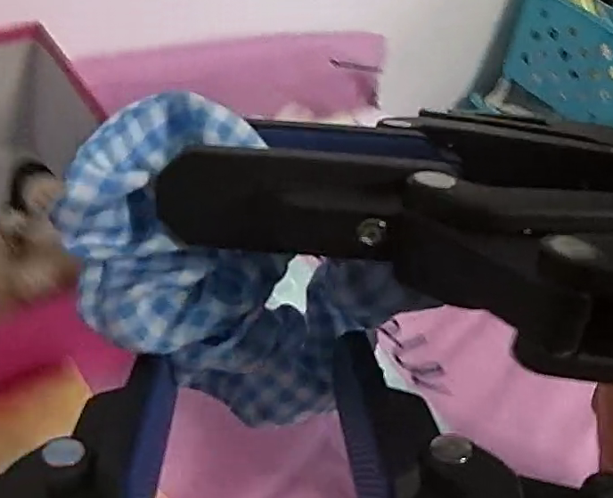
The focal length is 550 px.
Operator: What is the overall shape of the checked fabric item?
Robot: It is a puffy, gathered ring with an opening in the middle.
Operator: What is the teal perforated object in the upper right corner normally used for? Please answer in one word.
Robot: Storage
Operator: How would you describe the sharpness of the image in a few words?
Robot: Somewhat soft and blurry
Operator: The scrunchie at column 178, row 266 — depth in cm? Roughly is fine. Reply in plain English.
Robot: I'd say 10 centimeters.
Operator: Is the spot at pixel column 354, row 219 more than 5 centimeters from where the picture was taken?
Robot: Yep
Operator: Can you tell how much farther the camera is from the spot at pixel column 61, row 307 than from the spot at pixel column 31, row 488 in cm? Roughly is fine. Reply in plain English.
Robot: 11 centimeters behind.
